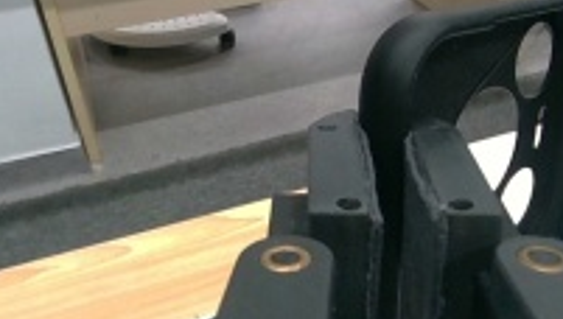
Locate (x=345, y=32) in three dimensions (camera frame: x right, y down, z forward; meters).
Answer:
(0.211, -0.415, 1.949)

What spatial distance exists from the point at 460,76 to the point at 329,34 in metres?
1.845

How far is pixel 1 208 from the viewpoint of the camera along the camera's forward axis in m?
1.381

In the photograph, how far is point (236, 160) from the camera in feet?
4.788

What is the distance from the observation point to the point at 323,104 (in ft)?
5.317

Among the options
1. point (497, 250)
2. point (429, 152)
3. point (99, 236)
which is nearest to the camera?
point (497, 250)

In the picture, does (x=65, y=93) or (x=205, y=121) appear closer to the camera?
(x=65, y=93)

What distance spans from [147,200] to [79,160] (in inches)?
7.82

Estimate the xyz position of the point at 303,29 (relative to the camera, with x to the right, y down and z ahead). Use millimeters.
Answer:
(75, -428, 1975)

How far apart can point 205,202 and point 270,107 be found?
38.4 cm

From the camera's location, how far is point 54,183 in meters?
1.438

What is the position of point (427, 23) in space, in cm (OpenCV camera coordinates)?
(2.7, -2.5, 10.9)

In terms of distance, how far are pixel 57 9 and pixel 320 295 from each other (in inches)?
51.86

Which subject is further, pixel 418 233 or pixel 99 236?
pixel 99 236

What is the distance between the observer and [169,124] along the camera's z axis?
159.1 centimetres

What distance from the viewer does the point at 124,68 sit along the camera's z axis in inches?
72.44

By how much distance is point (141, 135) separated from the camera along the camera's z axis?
5.120ft

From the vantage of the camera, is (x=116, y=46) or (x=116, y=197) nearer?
(x=116, y=197)

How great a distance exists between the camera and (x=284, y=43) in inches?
74.85

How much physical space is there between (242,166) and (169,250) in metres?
1.058

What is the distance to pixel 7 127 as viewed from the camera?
1335 mm

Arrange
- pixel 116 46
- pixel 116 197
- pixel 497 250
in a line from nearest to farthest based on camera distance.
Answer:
pixel 497 250 < pixel 116 197 < pixel 116 46

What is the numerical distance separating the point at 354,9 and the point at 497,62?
2.003 metres
